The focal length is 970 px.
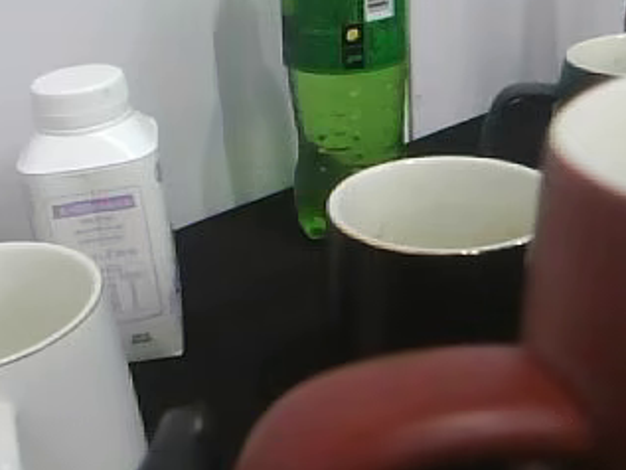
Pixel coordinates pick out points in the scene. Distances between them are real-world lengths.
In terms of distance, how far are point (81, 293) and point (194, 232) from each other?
0.729ft

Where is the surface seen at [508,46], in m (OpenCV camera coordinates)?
(0.132, -0.128, 0.674)

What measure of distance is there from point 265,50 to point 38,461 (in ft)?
1.080

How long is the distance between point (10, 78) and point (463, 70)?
31.6cm

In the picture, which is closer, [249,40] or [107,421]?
[107,421]

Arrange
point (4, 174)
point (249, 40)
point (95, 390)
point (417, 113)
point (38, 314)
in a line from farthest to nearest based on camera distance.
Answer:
point (417, 113), point (249, 40), point (4, 174), point (38, 314), point (95, 390)

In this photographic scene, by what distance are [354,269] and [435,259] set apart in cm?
2.8

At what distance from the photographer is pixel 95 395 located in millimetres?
279

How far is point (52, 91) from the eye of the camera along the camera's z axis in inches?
14.62

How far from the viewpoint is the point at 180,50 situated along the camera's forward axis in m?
0.508

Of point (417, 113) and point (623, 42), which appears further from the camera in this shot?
point (417, 113)

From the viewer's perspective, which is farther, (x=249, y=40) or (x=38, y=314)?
(x=249, y=40)

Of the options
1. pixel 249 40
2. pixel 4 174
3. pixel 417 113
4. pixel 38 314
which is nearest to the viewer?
pixel 38 314

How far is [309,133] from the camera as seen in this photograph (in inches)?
18.87

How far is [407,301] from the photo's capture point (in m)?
0.309

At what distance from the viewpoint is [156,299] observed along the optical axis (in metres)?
0.395

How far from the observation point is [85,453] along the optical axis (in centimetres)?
27.7

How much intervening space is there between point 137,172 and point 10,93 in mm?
117

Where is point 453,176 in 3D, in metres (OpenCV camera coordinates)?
(0.051, -0.022, 0.365)

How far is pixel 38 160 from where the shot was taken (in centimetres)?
37.2

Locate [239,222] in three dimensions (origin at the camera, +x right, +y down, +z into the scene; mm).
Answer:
(-40, -7, 530)

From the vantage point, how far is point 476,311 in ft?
1.011

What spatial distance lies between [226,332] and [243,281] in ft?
0.157
